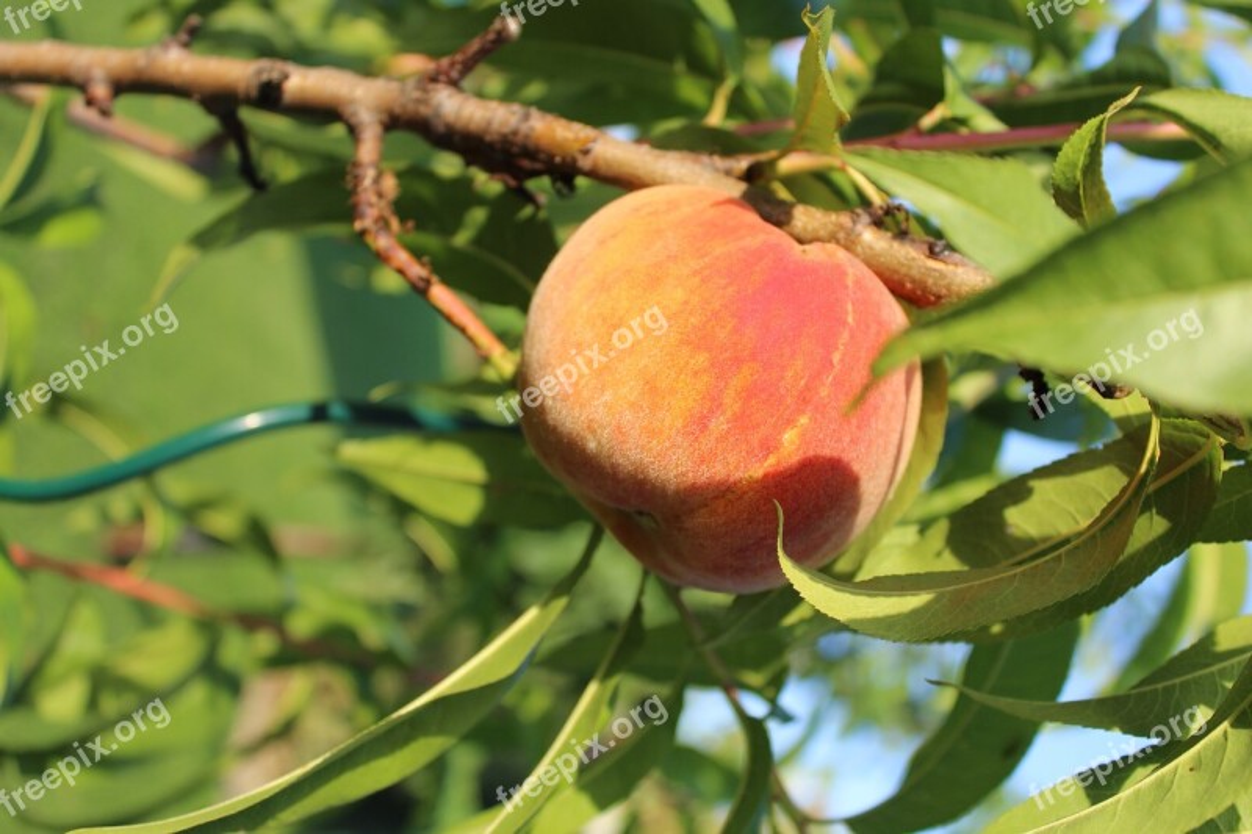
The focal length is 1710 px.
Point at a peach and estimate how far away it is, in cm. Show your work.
Position in the image: (715, 387)
Endpoints: (568, 243), (859, 531)
Size in the image = sqrt((859 - 568)^2 + (531 - 243)^2) = 409 px
Real size: about 7.0 cm
Distance from the camera = focal length * real size / size in the image = 1710 * 7.0 / 409 = 29.3 cm
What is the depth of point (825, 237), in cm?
30.6
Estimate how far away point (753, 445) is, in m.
0.287
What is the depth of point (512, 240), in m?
0.376
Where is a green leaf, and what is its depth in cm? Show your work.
Position in the image: (390, 734)
Endpoints: (80, 833), (601, 532)
Size in the image = sqrt((601 - 80)^2 + (833 - 532)^2) = 602 px
Real size: about 10.6 cm
Distance from the camera = focal length * real size / size in the image = 1710 * 10.6 / 602 = 30.1 cm
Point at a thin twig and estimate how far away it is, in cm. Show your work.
Position in the image: (395, 252)
Endpoints: (348, 118), (504, 377)
Size in the image = sqrt((504 - 348)^2 + (377 - 118)^2) = 302 px
Real size: about 6.0 cm
Distance from the camera = focal length * real size / size in the image = 1710 * 6.0 / 302 = 34.0 cm
